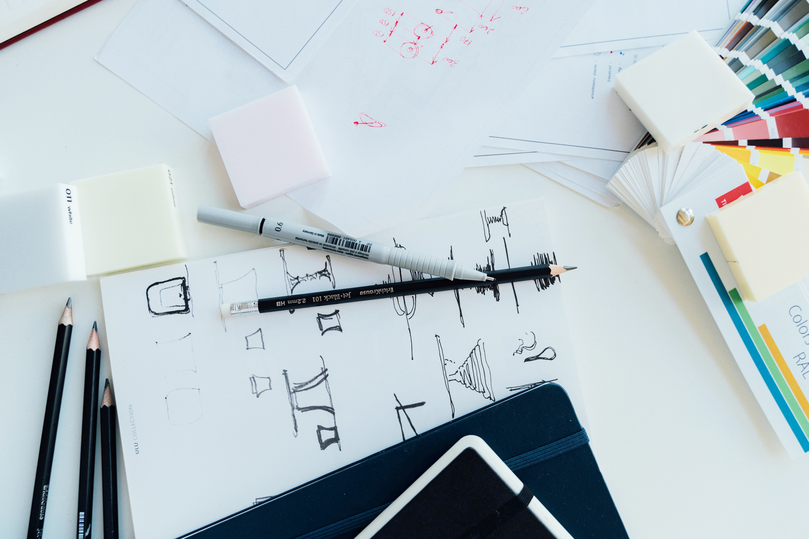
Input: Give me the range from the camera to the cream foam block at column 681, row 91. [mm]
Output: 295 millimetres.
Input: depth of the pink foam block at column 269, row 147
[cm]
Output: 30 centimetres.
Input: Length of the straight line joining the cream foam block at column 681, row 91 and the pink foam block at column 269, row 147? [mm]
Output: 210 millimetres.
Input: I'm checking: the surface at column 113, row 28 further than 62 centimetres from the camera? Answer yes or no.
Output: No.
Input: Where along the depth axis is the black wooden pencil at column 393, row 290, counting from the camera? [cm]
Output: 30 centimetres.
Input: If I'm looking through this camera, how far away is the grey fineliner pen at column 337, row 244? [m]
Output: 0.30 metres.
